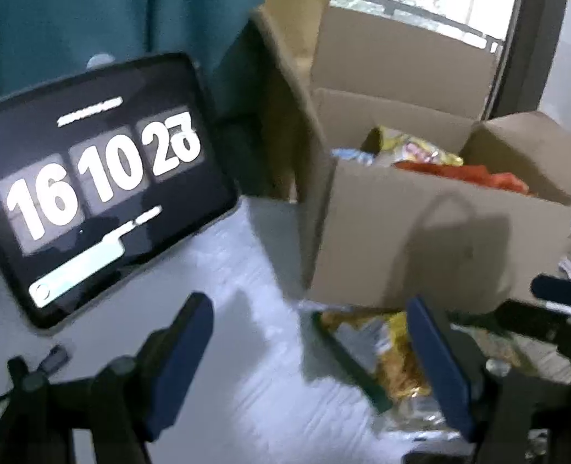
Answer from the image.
How far does the camera sit from the point at (198, 11)?
a. 259 mm
b. 125 mm
c. 180 mm
a.

Distance from the point at (378, 419) to the point at (198, 11)?
a. 373 mm
b. 599 mm
a.

What's the camera depth reading for the point at (481, 308)?
a. 1048 mm
b. 524 mm
c. 131 mm
d. 262 mm
d.

Estimate the camera's range to the point at (337, 443).
a. 189 mm
b. 87 mm
a.

